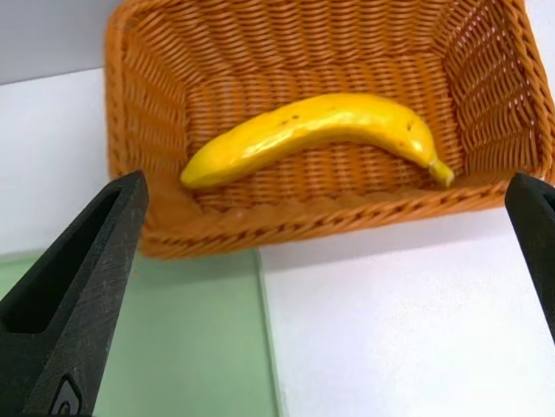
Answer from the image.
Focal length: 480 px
Prompt: Is the point at (380, 128) farther from the camera than the point at (251, 89)? Yes or no?
Response: no

Prompt: Is the point at (196, 252) farther from the camera than the point at (348, 125)? Yes or no?
Response: no

Prompt: Estimate how far from the lens the point at (273, 125) is. Roughly is fine.
Response: roughly 358 mm

